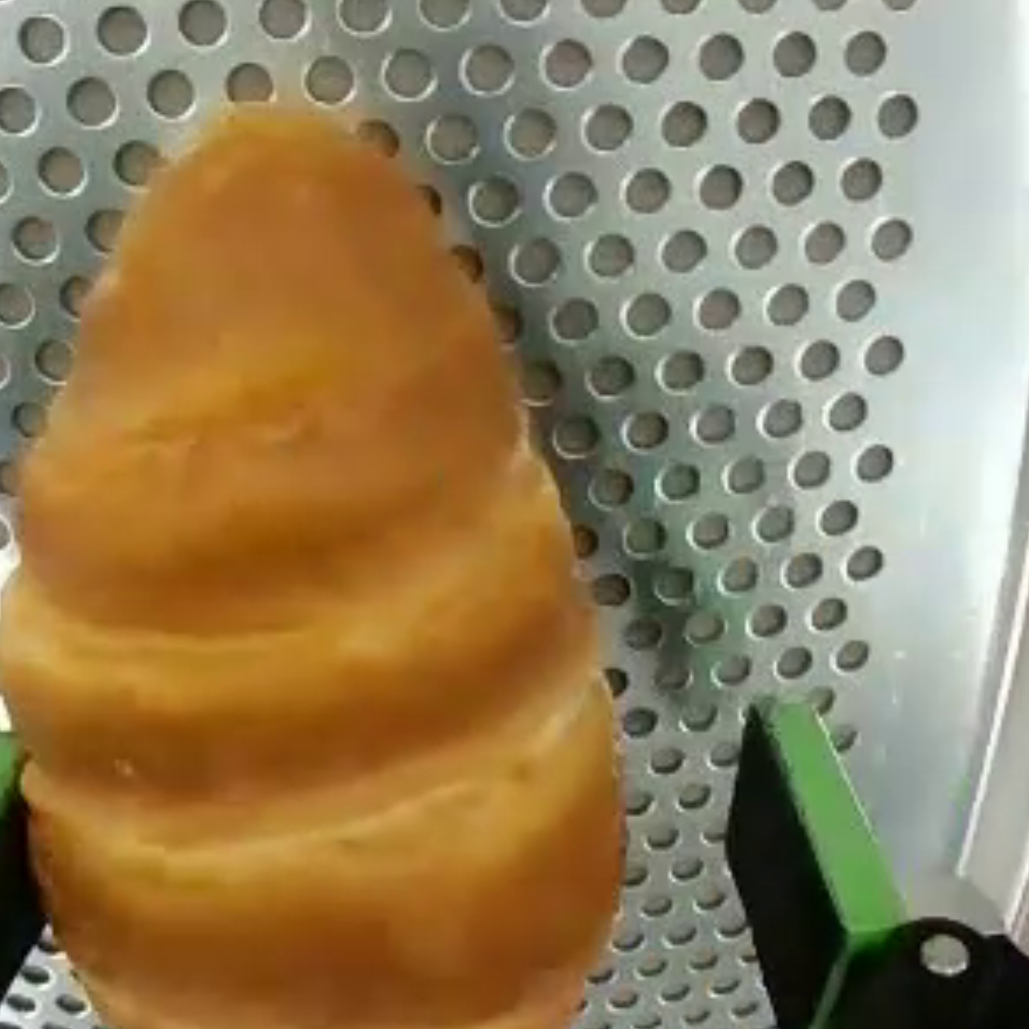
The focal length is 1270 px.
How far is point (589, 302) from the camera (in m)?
0.14
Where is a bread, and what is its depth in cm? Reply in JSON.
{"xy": [306, 694], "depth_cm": 10.6}
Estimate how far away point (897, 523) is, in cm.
14.8
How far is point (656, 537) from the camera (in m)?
0.15
